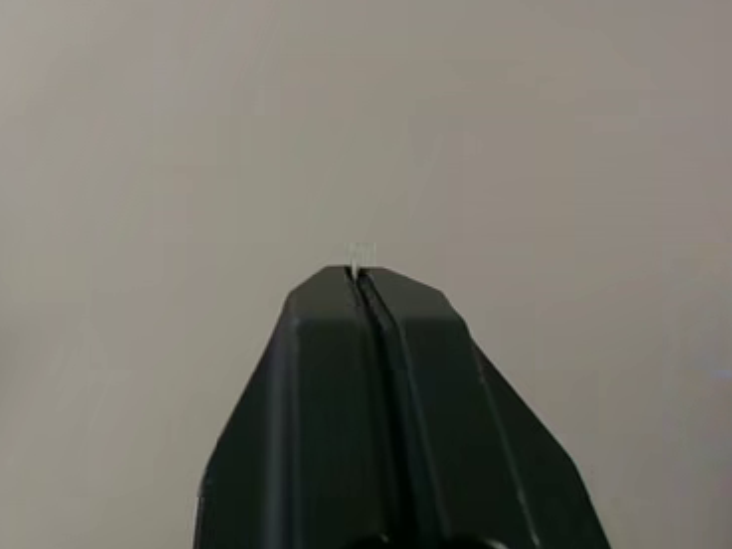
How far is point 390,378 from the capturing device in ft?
0.238

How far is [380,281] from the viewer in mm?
86

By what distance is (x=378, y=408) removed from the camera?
6.9 cm

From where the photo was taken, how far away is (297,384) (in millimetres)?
69

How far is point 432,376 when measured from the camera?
0.237 ft

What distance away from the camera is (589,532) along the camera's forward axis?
6.6 cm

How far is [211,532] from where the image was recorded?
0.063 m

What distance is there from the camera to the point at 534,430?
7.2 cm
